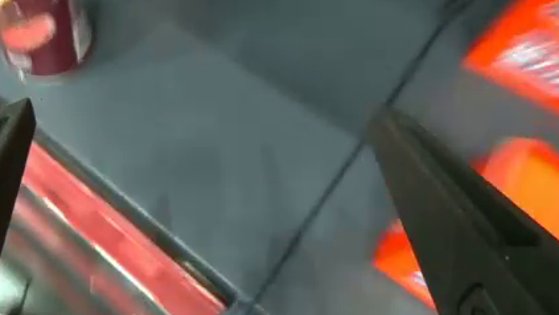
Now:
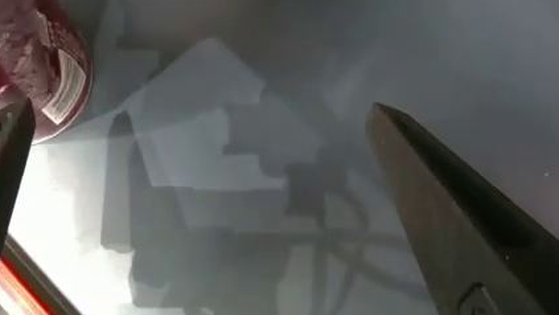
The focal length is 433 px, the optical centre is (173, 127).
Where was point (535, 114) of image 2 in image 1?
[379, 34]
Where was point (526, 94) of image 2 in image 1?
[371, 24]
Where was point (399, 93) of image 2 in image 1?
[288, 27]
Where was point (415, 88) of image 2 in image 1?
[298, 24]
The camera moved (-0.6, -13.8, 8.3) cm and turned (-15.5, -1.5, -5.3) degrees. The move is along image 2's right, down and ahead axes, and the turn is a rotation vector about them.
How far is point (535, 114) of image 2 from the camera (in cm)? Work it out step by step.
Same point in image 1: (379, 34)
Lens distortion: small
Corrected for the turn = (379, 34) rotated by (15.5, 1.5, 5.3) degrees = (428, -78)
Parallax in y = -78 - 114 = -192 px
Pixels from centre = -78 - 127 = -205 px
Depth = (focal length * move down - pixels from centre * move ahead) / parallax = (433 * (-13.8) - (-205) * 8.3) / (-192) = (-5975.4 - (-1701.5)) / (-192) = -4273.9 / (-192) = 22.3 cm
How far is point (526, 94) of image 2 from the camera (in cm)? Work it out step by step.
Same point in image 1: (371, 24)
Lens distortion: small
Corrected for the turn = (371, 24) rotated by (15.5, 1.5, 5.3) degrees = (422, -91)
Parallax in y = -91 - 94 = -185 px
Pixels from centre = -91 - 127 = -218 px
Depth = (focal length * move down - pixels from centre * move ahead) / parallax = (433 * (-13.8) - (-218) * 8.3) / (-185) = (-5975.4 - (-1809.4)) / (-185) = -4166 / (-185) = 22.5 cm
